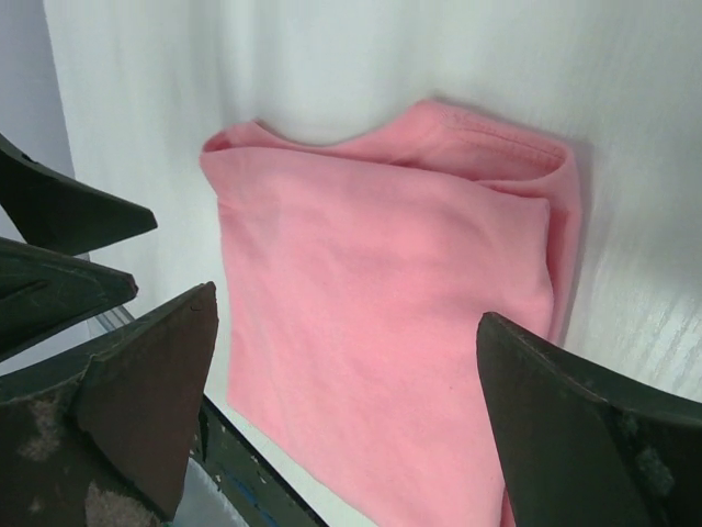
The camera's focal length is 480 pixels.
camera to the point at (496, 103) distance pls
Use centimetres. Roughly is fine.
18 cm

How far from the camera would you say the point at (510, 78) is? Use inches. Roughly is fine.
7 in

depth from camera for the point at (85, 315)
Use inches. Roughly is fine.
9 in

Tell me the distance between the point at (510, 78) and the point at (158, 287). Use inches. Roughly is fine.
17 in

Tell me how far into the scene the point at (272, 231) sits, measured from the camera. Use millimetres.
283 mm

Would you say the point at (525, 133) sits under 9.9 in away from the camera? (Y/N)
Y

